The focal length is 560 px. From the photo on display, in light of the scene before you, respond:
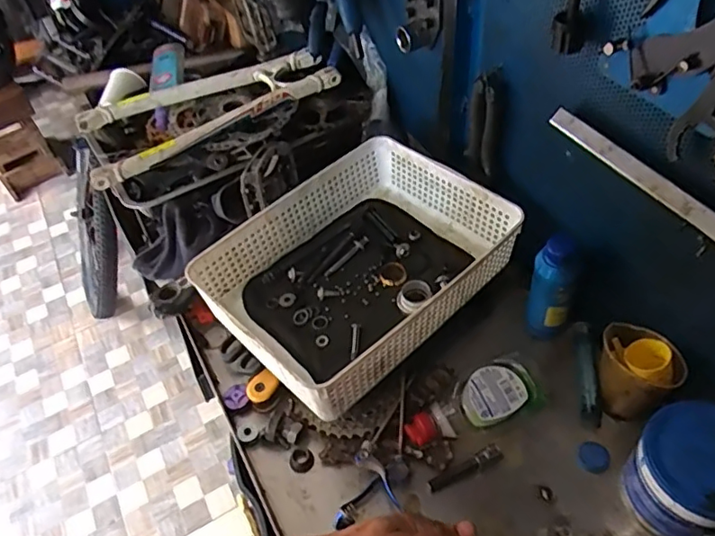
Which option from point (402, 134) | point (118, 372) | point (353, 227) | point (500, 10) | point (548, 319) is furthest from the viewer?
point (118, 372)

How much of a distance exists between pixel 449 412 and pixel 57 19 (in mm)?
1270

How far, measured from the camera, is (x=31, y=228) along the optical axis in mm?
2126

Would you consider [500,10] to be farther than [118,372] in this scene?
No

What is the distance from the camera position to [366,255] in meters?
0.716

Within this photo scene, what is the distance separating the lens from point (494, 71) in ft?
2.013

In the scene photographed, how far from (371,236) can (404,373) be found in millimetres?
186

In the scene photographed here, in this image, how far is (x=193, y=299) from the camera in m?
0.731

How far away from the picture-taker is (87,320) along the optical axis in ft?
6.111

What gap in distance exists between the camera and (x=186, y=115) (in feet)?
2.827

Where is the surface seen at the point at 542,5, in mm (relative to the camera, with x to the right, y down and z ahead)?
(174, -247, 525)

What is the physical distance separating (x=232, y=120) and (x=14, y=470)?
1.287 meters

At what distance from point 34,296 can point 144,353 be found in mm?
500

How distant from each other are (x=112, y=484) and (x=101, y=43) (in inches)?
42.85

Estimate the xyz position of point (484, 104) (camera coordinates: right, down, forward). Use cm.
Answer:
(14.5, -18.6, 63.7)

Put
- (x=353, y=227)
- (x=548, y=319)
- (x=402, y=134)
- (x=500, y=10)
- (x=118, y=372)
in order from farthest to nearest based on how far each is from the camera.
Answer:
(x=118, y=372) > (x=402, y=134) > (x=353, y=227) > (x=548, y=319) > (x=500, y=10)

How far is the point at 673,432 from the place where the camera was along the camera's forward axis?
1.630 ft

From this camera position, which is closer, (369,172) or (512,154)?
(512,154)

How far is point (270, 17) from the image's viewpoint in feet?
2.860

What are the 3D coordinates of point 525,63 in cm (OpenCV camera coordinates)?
(17.5, -21.3, 58.1)

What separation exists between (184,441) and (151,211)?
96.9 cm

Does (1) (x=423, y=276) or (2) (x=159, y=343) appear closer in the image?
(1) (x=423, y=276)

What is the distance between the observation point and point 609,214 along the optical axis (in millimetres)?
547
